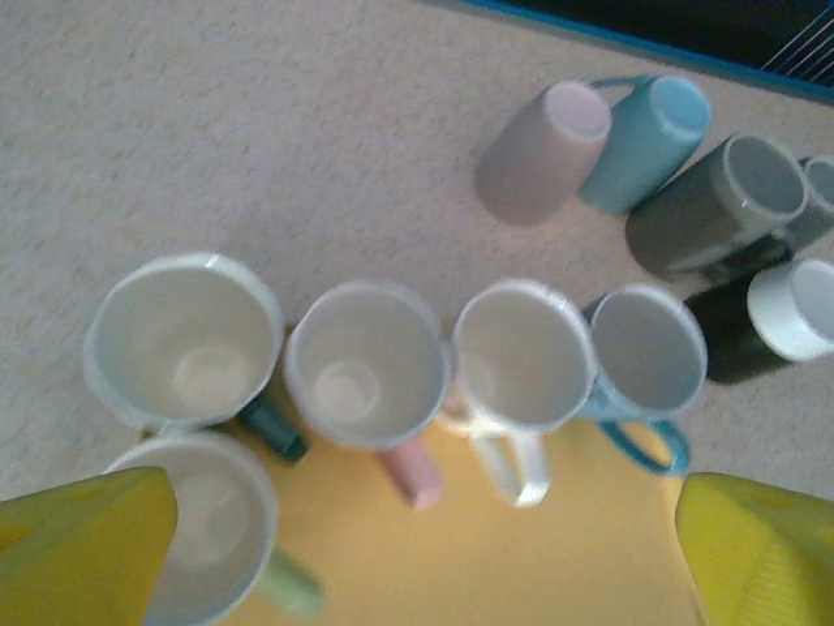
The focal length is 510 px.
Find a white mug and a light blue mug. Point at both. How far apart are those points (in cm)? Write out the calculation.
White mug: pixel (525, 364), depth ~ 30.5 cm
Light blue mug: pixel (661, 120), depth ~ 38.0 cm
Difference in the image plane ~ 21.2 cm
Depth difference = 38.0 - 30.5 = 7.5 cm
Straight-line distance = sqrt(difference in the image plane**2 + depth difference**2) = sqrt(21.2**2 + 7.5**2) = 22.5 cm
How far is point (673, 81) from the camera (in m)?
0.391
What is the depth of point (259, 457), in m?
0.328
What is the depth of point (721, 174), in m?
0.365
